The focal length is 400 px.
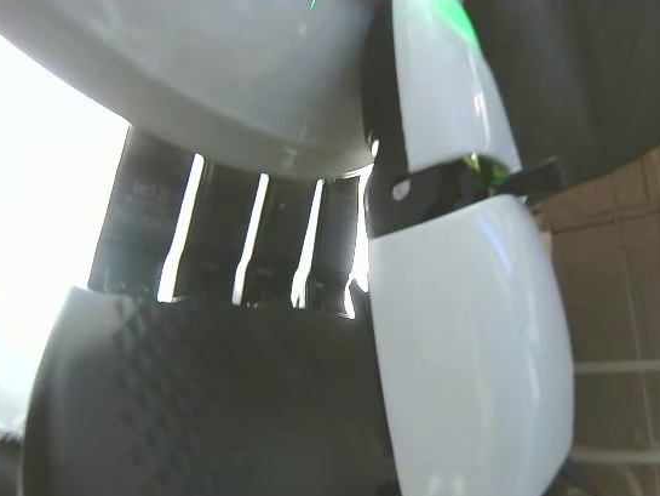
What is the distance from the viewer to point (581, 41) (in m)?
0.823

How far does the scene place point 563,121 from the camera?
90.8cm

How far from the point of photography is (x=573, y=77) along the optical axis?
857 millimetres

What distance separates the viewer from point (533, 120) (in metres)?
0.920

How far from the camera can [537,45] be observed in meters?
0.846

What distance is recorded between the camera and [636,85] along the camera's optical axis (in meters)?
0.837

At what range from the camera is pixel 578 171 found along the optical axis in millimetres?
954

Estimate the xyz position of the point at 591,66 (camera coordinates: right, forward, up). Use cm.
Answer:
(54.3, 83.9, 37.8)

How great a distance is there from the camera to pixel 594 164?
942 millimetres

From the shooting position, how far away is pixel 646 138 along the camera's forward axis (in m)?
0.887
